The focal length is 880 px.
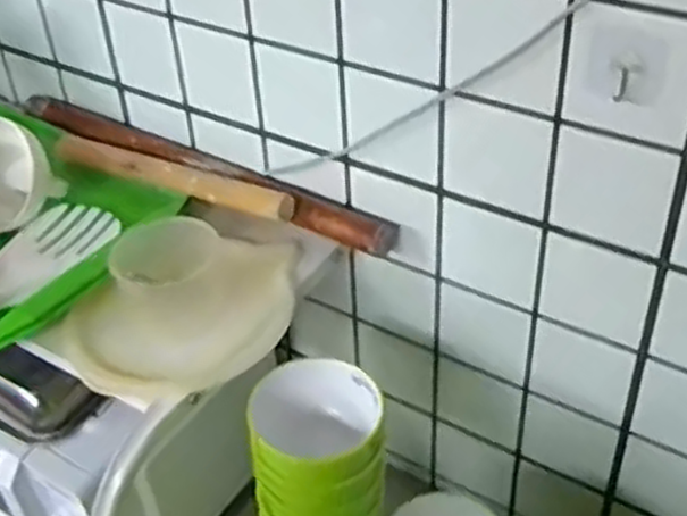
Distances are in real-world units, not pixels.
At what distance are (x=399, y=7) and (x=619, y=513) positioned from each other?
1.829 ft

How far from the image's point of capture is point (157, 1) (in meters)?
0.872

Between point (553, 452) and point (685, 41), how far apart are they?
18.56 inches

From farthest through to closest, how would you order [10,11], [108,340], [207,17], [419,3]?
[10,11], [207,17], [108,340], [419,3]

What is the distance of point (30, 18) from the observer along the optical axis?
1025 millimetres

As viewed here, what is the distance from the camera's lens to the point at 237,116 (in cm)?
89.9

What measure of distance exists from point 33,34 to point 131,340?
1.493 ft

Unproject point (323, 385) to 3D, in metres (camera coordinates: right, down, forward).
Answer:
(-0.017, 0.109, 0.752)

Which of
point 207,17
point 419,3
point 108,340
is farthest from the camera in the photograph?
point 207,17

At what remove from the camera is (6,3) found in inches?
41.03

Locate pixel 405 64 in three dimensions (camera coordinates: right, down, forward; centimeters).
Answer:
(5.2, -16.1, 73.2)

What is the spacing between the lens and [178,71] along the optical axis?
920mm

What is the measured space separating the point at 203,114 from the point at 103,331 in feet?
0.896

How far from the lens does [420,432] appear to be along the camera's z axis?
3.444 feet

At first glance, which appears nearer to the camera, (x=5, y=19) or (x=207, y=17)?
(x=207, y=17)

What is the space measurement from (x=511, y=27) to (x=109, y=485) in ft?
1.550

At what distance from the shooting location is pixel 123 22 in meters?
0.935

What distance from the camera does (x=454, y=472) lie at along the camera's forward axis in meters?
1.039

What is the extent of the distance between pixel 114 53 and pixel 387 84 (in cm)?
37.0

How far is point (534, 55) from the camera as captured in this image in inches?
25.75

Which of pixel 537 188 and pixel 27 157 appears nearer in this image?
pixel 537 188

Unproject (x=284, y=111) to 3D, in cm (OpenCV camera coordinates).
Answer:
(-5.7, -14.2, 85.9)
